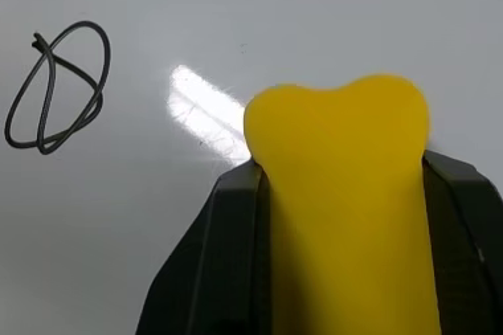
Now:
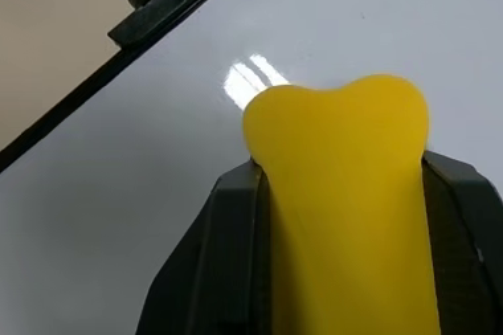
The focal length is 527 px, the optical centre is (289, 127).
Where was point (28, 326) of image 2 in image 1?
out of view
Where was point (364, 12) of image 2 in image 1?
out of view
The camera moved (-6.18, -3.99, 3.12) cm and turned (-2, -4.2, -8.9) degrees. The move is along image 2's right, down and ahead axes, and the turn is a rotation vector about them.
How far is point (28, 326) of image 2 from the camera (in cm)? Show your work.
Same point in image 1: out of view, so can't triangulate
Depth by eye ~ 10.4 cm
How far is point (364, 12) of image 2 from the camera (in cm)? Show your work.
Same point in image 1: out of view, so can't triangulate
Depth by eye ~ 11.6 cm
